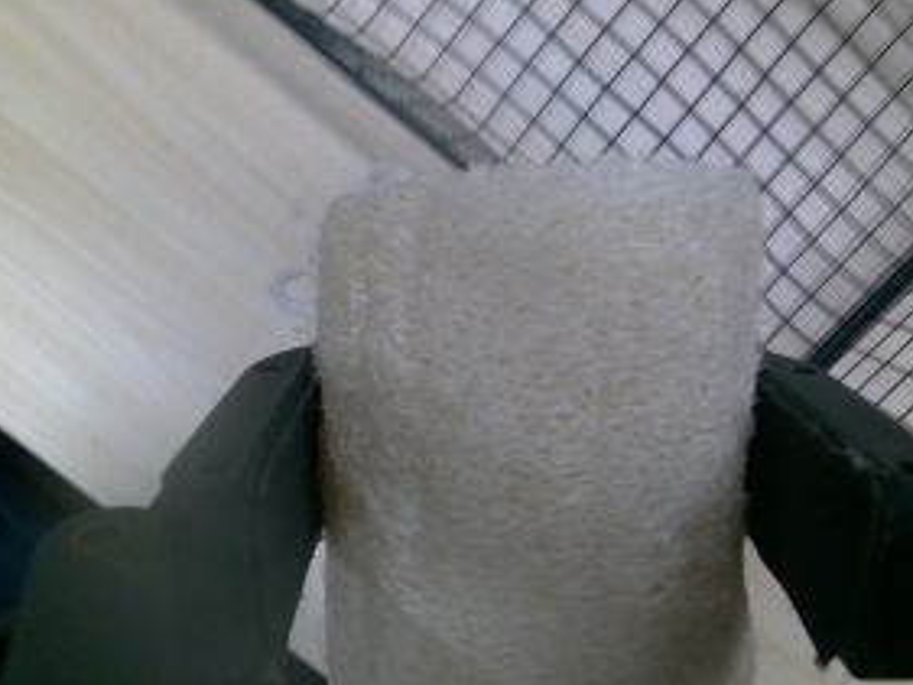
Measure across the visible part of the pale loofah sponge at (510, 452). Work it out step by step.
Real size ≈ 5.0 cm
Opposite edges: (329, 452), (742, 452)
Size in the image = 742 - 329 = 413 px
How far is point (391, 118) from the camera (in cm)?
25.3
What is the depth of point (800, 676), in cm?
28.1
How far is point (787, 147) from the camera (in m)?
0.24
